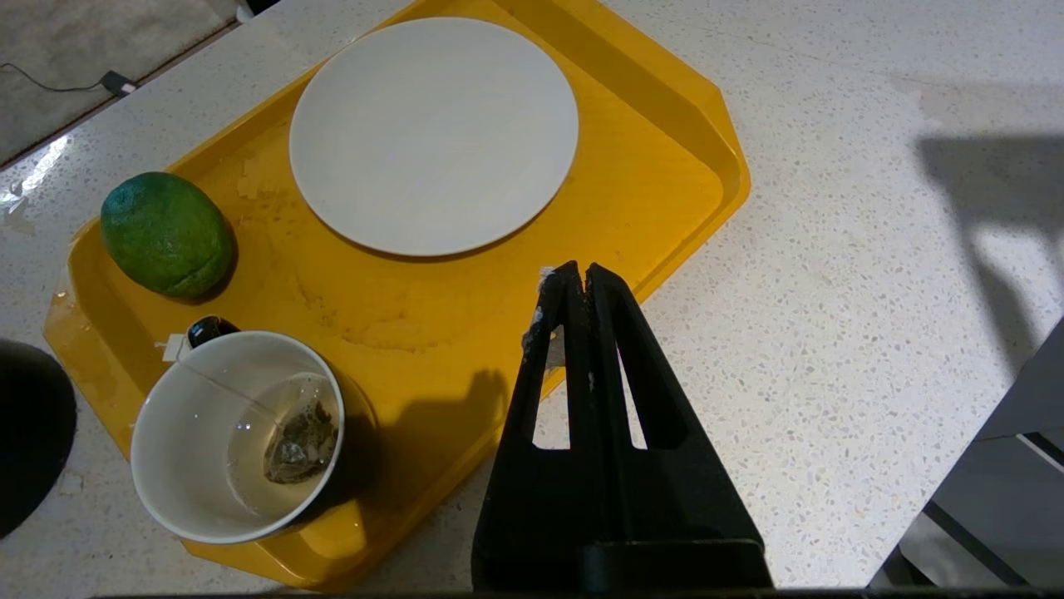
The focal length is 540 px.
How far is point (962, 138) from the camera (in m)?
0.41
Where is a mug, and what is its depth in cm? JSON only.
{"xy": [200, 499], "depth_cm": 24.3}
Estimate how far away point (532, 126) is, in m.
0.39
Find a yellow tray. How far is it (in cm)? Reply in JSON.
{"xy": [665, 167], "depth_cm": 39.6}
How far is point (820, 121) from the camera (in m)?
0.41
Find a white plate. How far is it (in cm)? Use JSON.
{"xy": [432, 134], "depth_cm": 39.1}
